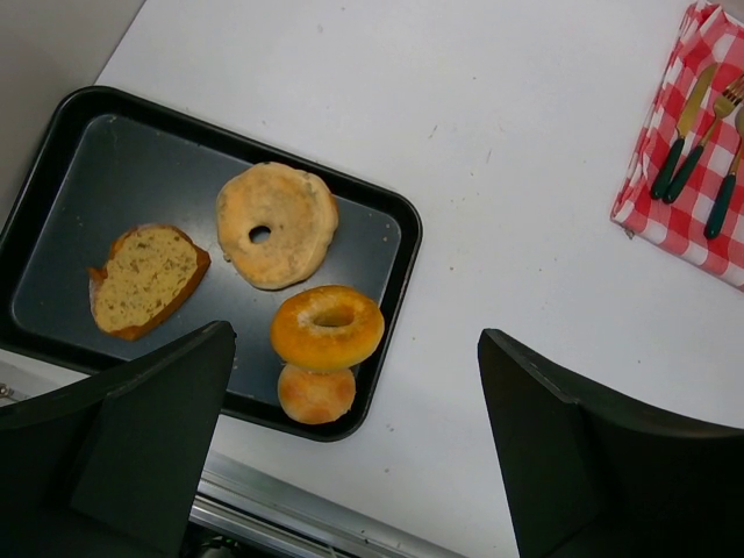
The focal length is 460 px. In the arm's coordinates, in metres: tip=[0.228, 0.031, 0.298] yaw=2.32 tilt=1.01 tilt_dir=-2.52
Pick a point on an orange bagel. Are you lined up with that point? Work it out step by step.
Orange bagel: pixel (327, 328)
Going straight down, the gripper lands at: (311, 335)
Offset right in the image ≈ 0.014 m
Offset up in the image ≈ 0.006 m
Image right, in the arm's axes = (cos(yaw), sin(yaw)) = (cos(2.32), sin(2.32)) = (-0.681, 0.732)
Image up, in the arm's axes = (-sin(yaw), cos(yaw)) = (-0.732, -0.681)
Move = offset right × image right + offset up × image up = 0.014 × (-0.681, 0.732) + 0.006 × (-0.732, -0.681) = (-0.014, 0.006) m
Target = tip + move = (0.228, 0.031) + (-0.014, 0.006) = (0.214, 0.037) m
Length of the move = √((-0.014)² + 0.006²) = 0.015 m
Lined up (within 0.02 m)? 0.015 < 0.02, so yes
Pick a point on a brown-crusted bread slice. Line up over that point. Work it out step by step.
Brown-crusted bread slice: pixel (154, 270)
Going straight down, the gripper lands at: (311, 335)
Offset right in the image ≈ -0.133 m
Offset up in the image ≈ 0.054 m
Image right, in the arm's axes = (cos(yaw), sin(yaw)) = (cos(2.32), sin(2.32)) = (-0.681, 0.732)
Image up, in the arm's axes = (-sin(yaw), cos(yaw)) = (-0.732, -0.681)
Move = offset right × image right + offset up × image up = -0.133 × (-0.681, 0.732) + 0.054 × (-0.732, -0.681) = (0.051, -0.134) m
Target = tip + move = (0.228, 0.031) + (0.051, -0.134) = (0.279, -0.103) m
Length of the move = √(0.051² + (-0.134)²) = 0.143 m
Lined up before moving (within 0.02 m)? 0.143 ≥ 0.02, so no
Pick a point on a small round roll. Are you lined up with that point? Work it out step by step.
Small round roll: pixel (310, 398)
Going straight down, the gripper lands at: (311, 335)
Offset right in the image ≈ 0.003 m
Offset up in the image ≈ -0.053 m
Image right, in the arm's axes = (cos(yaw), sin(yaw)) = (cos(2.32), sin(2.32)) = (-0.681, 0.732)
Image up, in the arm's axes = (-sin(yaw), cos(yaw)) = (-0.732, -0.681)
Move = offset right × image right + offset up × image up = 0.003 × (-0.681, 0.732) + (-0.053) × (-0.732, -0.681) = (0.037, 0.038) m
Target = tip + move = (0.228, 0.031) + (0.037, 0.038) = (0.265, 0.069) m
Length of the move = √(0.037² + 0.038²) = 0.053 m
Lined up (within 0.02 m)? 0.053 ≥ 0.02, so no
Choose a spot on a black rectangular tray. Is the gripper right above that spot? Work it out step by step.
Black rectangular tray: pixel (122, 162)
Going straight down, the gripper lands at: (311, 335)
Offset right in the image ≈ -0.172 m
Offset up in the image ≈ 0.156 m
Image right, in the arm's axes = (cos(yaw), sin(yaw)) = (cos(2.32), sin(2.32)) = (-0.681, 0.732)
Image up, in the arm's axes = (-sin(yaw), cos(yaw)) = (-0.732, -0.681)
Move = offset right × image right + offset up × image up = -0.172 × (-0.681, 0.732) + 0.156 × (-0.732, -0.681) = (0.003, -0.232) m
Target = tip + move = (0.228, 0.031) + (0.003, -0.232) = (0.231, -0.201) m
Length of the move = √(0.003² + (-0.232)²) = 0.232 m
Lined up (within 0.02 m)? 0.232 ≥ 0.02, so no
